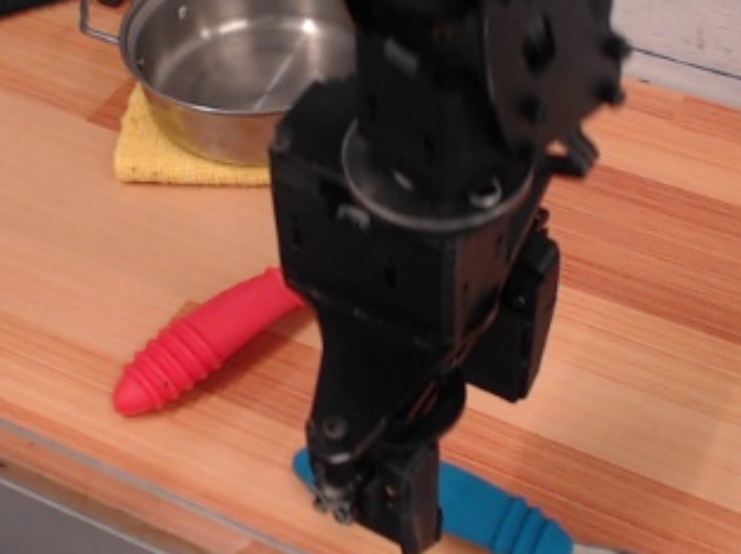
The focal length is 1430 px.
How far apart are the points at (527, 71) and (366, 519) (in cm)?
14.7
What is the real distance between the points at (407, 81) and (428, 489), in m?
0.107
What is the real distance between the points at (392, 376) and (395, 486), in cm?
2.6
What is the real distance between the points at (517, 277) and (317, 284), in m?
0.056
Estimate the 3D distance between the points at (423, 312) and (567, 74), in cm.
7.0
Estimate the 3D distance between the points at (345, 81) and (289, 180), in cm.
2.6
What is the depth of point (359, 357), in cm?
32.0
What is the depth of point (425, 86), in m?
0.268
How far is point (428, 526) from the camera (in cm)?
35.1
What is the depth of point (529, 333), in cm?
37.3
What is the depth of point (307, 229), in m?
0.318
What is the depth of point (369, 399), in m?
0.312
